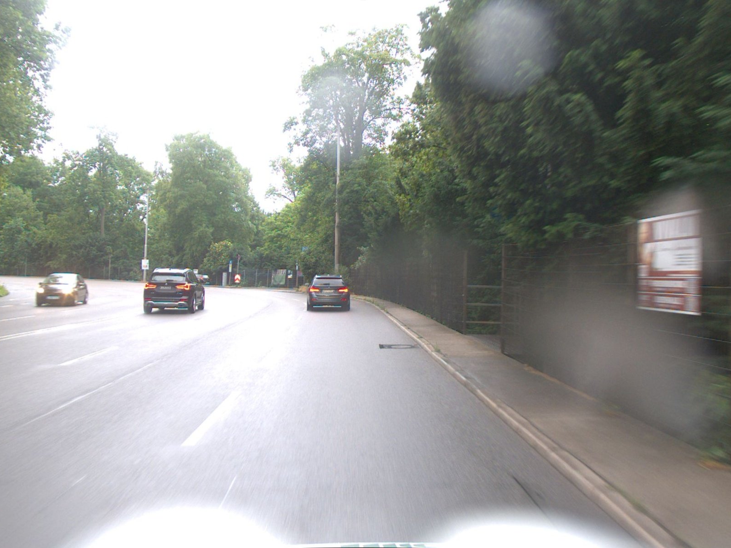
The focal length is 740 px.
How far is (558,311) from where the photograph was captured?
37.6ft

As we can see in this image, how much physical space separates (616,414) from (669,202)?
88.7 inches

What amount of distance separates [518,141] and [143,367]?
6772mm

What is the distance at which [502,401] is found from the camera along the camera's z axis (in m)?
8.52

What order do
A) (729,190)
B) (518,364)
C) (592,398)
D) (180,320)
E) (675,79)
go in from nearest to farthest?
(729,190) < (675,79) < (592,398) < (518,364) < (180,320)

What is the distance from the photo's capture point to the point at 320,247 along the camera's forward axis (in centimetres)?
5798

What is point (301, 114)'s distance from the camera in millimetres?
56438

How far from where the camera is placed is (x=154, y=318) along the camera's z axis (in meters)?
24.3

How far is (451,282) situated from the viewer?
770 inches

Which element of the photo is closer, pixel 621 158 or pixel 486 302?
pixel 621 158

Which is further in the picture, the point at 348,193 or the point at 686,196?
the point at 348,193

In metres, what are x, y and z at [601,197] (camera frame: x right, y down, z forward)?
(3.18, -0.99, 9.99)

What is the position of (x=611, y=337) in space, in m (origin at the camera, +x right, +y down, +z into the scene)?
(2.97, 0.73, 8.90)

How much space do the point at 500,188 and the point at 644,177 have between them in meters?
2.88

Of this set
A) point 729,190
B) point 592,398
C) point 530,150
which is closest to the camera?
point 729,190

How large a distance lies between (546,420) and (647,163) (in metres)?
3.07

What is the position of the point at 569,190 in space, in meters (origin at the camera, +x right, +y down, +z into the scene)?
(2.60, -1.01, 9.42)

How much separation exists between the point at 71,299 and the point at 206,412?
2764cm

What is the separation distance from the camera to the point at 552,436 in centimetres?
659

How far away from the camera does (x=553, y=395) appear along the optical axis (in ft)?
28.6

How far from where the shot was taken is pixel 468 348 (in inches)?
553

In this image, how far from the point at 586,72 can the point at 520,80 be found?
767mm

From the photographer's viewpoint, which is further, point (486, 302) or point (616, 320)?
point (486, 302)
